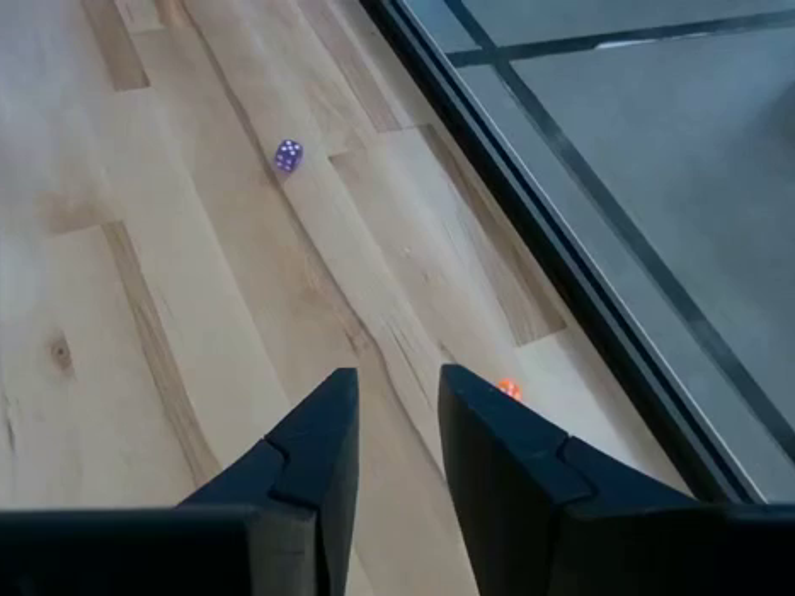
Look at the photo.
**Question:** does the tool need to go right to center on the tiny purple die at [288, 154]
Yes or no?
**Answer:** no

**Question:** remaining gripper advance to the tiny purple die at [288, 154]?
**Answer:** 25.2 cm

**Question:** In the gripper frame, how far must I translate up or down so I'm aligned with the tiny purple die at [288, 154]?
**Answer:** up 2.3 cm

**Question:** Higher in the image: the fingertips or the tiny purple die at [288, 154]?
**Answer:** the tiny purple die at [288, 154]

